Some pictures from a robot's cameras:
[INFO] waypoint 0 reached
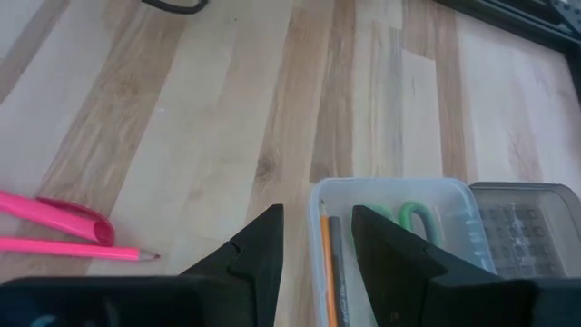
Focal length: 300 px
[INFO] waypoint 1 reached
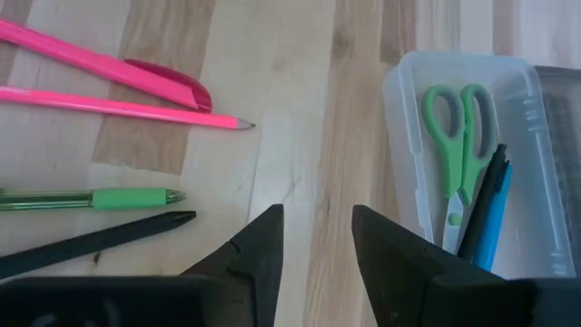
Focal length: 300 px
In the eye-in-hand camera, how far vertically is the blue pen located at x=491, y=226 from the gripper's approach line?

down: 7.0 centimetres

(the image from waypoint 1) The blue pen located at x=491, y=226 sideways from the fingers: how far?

right: 14.7 centimetres

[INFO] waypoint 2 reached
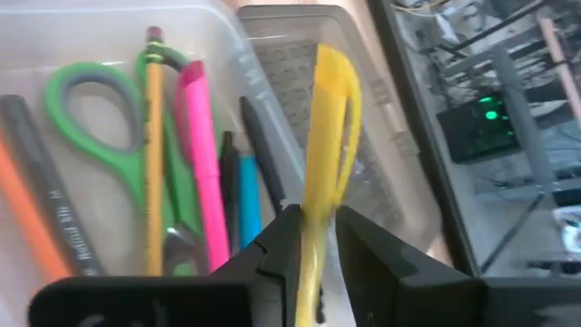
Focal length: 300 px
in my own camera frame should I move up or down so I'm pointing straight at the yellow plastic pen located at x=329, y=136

up

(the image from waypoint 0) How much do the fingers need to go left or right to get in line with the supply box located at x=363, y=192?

right: 4.3 centimetres

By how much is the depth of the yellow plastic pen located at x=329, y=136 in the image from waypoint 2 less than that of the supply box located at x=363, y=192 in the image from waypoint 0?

13.1 centimetres

